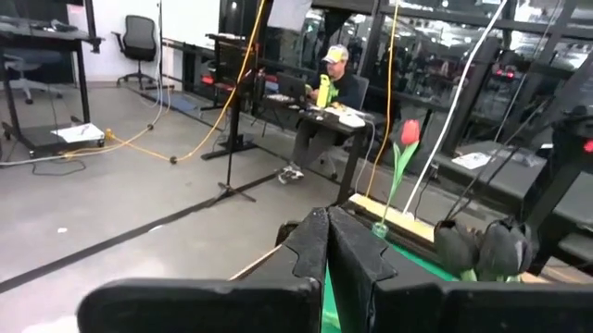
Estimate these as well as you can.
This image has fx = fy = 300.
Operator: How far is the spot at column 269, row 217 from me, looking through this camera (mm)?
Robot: About 2189 millimetres from the camera.
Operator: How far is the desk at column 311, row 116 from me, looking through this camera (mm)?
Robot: About 2128 millimetres from the camera.
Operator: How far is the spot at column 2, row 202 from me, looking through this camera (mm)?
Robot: About 1840 millimetres from the camera.
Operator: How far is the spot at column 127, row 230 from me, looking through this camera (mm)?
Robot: About 1812 millimetres from the camera.
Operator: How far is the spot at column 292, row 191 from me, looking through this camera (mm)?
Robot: About 2619 millimetres from the camera.
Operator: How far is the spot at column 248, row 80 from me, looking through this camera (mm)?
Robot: About 2318 millimetres from the camera.
